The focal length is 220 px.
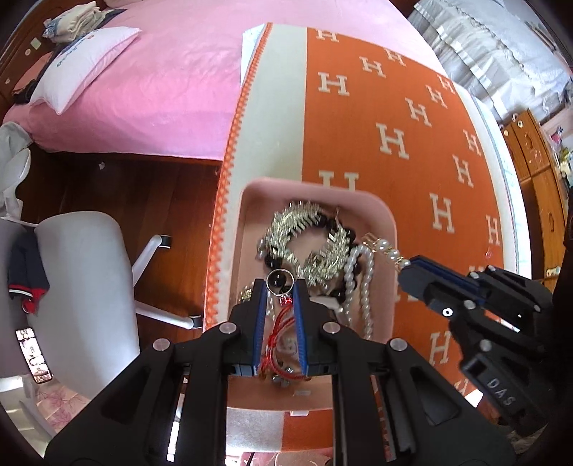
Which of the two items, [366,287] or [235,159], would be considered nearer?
[366,287]

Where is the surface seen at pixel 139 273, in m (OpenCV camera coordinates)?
(-0.601, 0.198, 0.778)

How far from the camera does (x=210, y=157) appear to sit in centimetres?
73.7

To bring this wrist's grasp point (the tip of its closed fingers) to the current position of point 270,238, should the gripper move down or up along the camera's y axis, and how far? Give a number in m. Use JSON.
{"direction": "up", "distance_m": 0.024}

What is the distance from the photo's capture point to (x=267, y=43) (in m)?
0.306

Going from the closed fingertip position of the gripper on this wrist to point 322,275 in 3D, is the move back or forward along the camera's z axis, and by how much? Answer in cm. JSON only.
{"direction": "forward", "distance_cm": 6.8}

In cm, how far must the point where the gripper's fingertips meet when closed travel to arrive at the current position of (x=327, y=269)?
8.1

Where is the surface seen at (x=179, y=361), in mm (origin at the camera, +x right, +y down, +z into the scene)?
(-37, 49, 63)

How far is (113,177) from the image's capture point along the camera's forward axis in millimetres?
951

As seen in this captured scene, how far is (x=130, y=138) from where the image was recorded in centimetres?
60.3

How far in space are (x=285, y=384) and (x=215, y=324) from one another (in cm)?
9.1

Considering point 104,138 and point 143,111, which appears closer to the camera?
point 143,111

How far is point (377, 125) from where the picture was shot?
0.909 feet

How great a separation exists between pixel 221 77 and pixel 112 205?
916 millimetres

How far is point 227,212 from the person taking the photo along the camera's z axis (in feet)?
0.731

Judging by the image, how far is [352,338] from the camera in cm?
7.3

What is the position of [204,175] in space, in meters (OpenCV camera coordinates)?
(-0.374, -0.250, 1.013)

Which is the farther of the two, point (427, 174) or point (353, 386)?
point (427, 174)

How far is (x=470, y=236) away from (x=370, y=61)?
37.8 centimetres

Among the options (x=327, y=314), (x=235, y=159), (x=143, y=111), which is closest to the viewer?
(x=327, y=314)

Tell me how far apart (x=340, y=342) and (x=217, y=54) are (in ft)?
2.345

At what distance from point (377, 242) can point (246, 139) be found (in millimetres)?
187

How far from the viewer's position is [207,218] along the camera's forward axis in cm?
96.6

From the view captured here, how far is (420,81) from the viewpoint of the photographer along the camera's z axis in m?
0.337

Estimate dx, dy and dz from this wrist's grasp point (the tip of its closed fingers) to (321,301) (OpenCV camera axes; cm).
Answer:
(3.5, 3.0, 5.1)

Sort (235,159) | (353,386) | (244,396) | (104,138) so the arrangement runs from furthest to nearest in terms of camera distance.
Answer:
1. (104,138)
2. (235,159)
3. (244,396)
4. (353,386)

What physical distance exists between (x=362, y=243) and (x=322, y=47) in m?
0.381
